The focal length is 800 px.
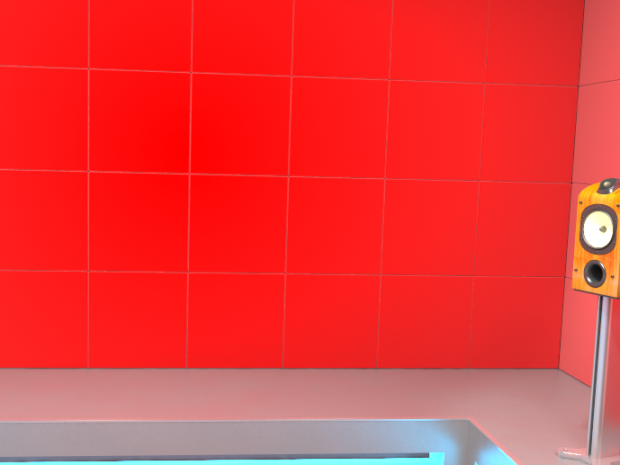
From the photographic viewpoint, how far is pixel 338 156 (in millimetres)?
4081

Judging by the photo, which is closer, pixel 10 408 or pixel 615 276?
pixel 615 276

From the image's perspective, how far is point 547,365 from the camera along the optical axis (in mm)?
4375

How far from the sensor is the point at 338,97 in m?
4.05

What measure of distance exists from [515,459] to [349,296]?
1374 mm

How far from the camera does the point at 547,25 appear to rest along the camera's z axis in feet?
13.7

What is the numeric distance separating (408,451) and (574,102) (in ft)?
6.67

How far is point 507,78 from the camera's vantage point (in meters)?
4.18

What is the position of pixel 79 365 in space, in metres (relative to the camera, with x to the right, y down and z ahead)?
(-1.17, 0.68, 3.98)

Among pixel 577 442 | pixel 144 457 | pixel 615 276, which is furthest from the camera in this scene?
pixel 144 457

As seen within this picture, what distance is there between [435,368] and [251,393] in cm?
111

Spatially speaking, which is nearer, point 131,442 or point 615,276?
point 615,276

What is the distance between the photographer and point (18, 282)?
3894mm

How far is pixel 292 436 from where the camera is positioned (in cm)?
336

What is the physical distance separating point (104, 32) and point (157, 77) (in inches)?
13.0

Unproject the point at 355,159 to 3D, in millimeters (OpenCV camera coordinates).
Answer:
(232, -371, 4098)

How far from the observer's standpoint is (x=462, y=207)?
421 centimetres

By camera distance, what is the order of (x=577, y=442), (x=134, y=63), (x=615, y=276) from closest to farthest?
(x=615, y=276), (x=577, y=442), (x=134, y=63)

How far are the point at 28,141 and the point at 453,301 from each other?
232 cm

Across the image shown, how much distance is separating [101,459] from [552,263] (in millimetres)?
2507

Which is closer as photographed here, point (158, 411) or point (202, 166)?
point (158, 411)

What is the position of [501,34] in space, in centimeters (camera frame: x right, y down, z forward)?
(97, -101, 415)

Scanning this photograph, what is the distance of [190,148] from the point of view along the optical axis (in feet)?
13.0
